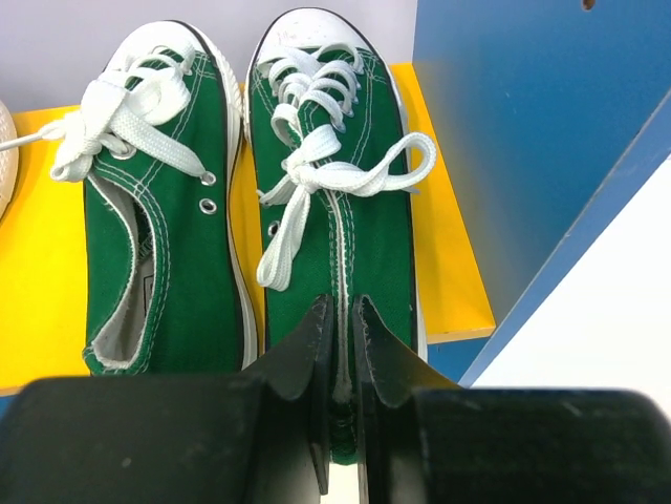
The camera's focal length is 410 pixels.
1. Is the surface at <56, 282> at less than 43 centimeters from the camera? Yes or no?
Yes.
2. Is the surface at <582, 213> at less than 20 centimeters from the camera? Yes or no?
Yes.
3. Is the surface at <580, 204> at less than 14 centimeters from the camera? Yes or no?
Yes.
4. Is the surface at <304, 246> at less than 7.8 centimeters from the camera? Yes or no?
No.
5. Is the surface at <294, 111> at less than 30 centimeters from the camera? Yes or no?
Yes.
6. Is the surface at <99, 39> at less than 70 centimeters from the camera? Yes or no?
Yes.
